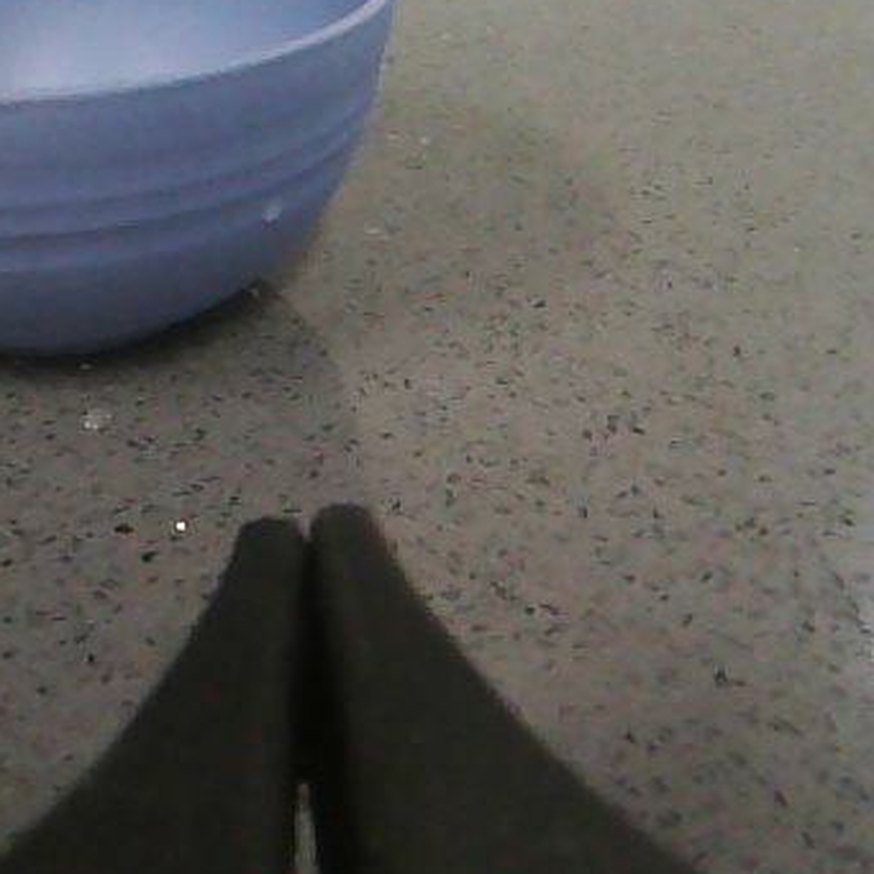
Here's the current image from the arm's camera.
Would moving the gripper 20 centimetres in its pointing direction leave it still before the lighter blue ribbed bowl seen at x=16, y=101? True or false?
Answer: false
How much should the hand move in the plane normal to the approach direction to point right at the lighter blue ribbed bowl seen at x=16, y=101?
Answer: left 4 centimetres / up 3 centimetres
